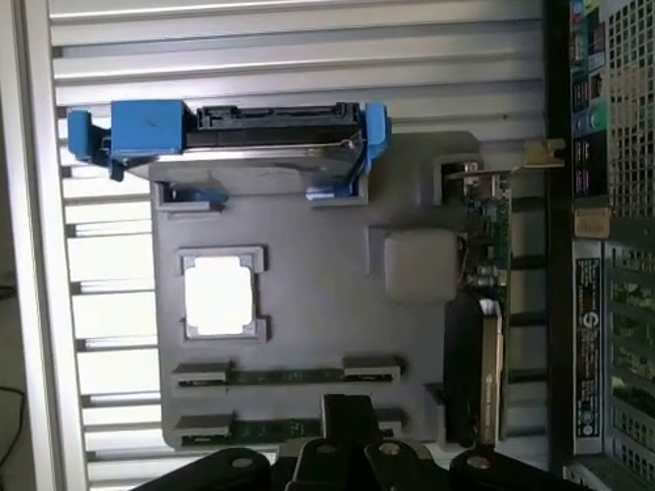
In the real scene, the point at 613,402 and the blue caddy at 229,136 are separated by 0.295m, point to point.
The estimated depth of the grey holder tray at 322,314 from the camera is 0.344m.
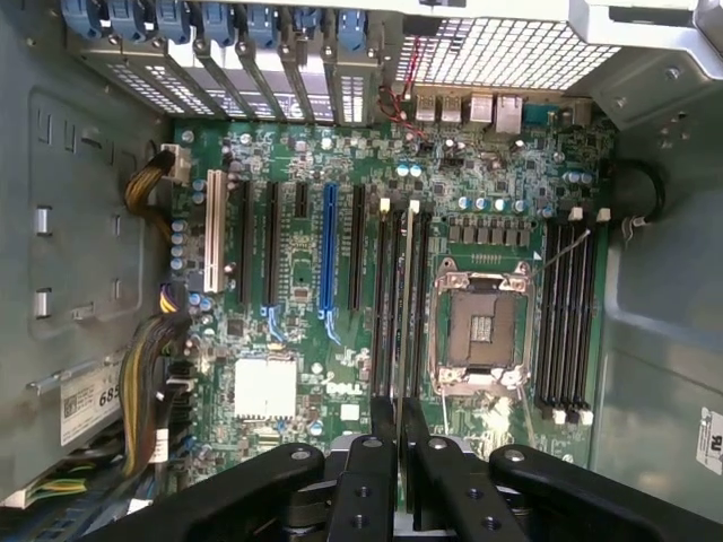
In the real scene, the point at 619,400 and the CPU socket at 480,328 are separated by 0.107m, point to point.
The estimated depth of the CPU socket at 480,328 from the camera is 0.329m.
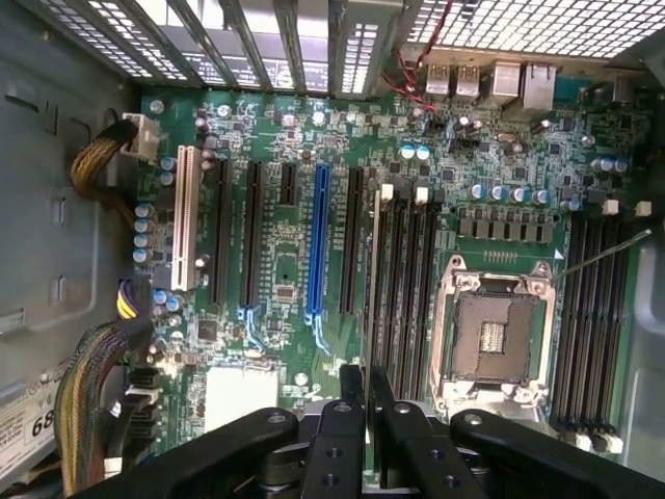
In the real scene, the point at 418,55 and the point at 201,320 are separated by 0.203m, point to point.
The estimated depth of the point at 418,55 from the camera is 0.222m.
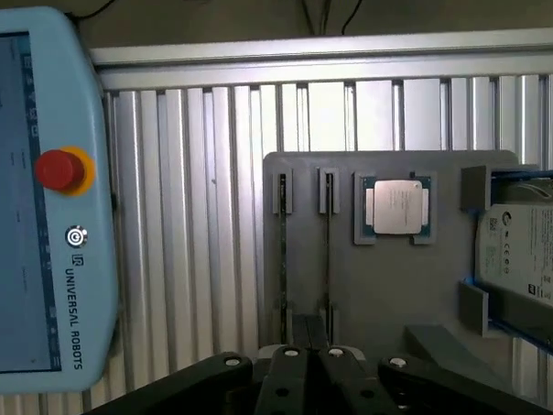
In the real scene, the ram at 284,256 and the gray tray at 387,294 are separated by 0.091m, point to point.
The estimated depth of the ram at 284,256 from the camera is 0.297m.
